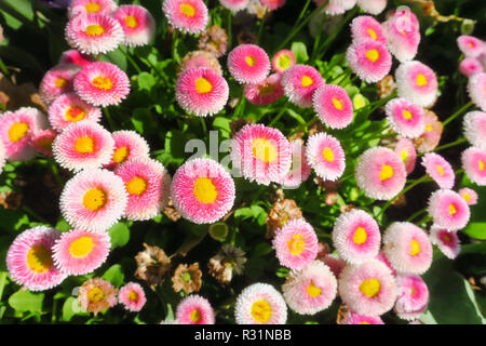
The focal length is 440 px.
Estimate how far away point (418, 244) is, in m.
0.314
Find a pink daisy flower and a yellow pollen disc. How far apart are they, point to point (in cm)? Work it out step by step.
Pink daisy flower: pixel (93, 200), depth ≈ 25.0 cm
Yellow pollen disc: pixel (39, 258), depth ≈ 26.2 cm
Difference in the image plane ≈ 5.0 cm
Depth difference = 26.2 - 25.0 = 1.2 cm
Distance = √(difference in the image plane² + depth difference²) = √(5.0² + 1.2²) = 5.1 cm
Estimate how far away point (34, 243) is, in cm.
26.3
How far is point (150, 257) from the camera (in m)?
0.303
